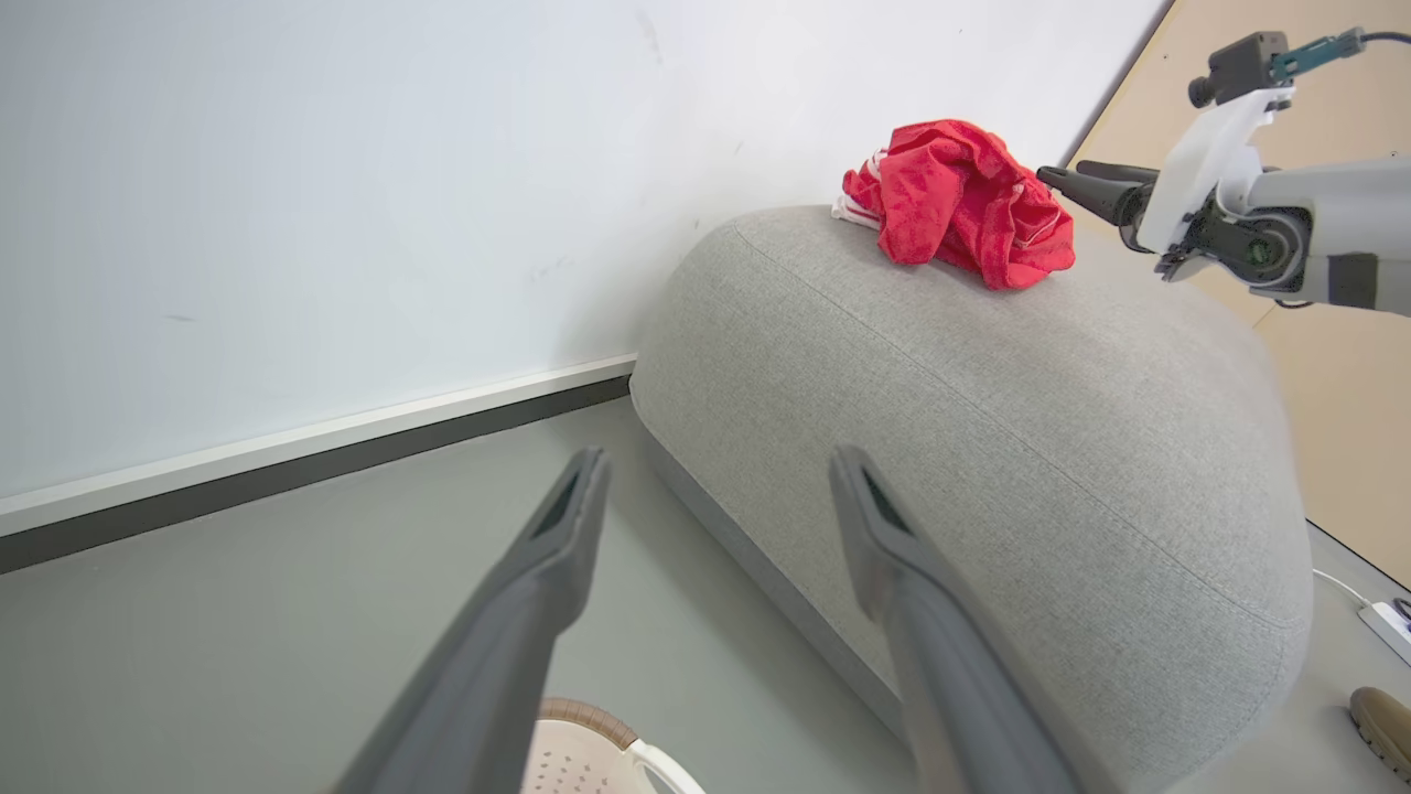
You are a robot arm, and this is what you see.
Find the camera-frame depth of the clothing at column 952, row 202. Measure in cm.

~42.9 centimetres.

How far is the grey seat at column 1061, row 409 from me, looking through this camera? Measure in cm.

~36.9 centimetres.

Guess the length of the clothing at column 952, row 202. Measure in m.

~0.195 metres.

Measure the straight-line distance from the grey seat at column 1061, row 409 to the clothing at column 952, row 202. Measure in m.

~0.185 metres.

